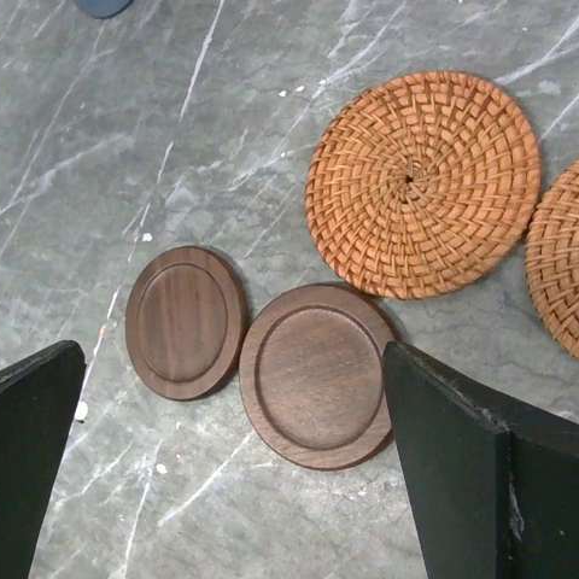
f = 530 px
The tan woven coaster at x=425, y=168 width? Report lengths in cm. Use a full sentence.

Side to side, the width of the tan woven coaster at x=425, y=168 is about 10.6 centimeters.

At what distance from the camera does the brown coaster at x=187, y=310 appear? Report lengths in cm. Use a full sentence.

The distance from the camera to the brown coaster at x=187, y=310 comes out to 30.4 centimeters.

